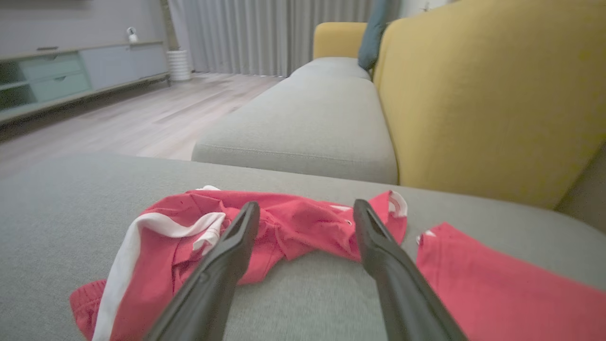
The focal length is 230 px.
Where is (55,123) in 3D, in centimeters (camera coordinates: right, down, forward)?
(-193.2, -51.4, 172.9)

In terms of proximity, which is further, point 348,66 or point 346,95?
point 348,66

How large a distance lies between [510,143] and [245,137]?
0.571 metres

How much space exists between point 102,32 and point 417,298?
11.087 ft

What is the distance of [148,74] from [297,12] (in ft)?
6.718

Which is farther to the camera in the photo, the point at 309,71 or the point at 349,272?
the point at 309,71

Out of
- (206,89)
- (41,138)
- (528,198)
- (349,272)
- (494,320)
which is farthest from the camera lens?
(206,89)

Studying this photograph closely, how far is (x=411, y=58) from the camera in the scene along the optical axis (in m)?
0.675

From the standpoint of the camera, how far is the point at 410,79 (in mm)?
631

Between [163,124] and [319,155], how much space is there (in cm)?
159.7

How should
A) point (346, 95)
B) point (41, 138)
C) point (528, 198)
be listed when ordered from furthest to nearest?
1. point (41, 138)
2. point (346, 95)
3. point (528, 198)

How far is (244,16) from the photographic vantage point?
3.229 meters

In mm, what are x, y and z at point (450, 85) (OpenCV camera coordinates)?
(260, -184, 406)

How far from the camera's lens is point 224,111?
198.7cm

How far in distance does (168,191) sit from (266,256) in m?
0.226

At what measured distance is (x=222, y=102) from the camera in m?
2.254

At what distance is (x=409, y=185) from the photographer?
547 millimetres

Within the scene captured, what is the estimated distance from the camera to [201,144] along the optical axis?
0.628 metres

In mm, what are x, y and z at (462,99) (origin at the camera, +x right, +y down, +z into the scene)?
(276, -157, 397)

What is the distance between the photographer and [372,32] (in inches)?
59.01

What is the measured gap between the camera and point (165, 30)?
9.701 feet

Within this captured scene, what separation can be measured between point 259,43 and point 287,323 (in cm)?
394.0
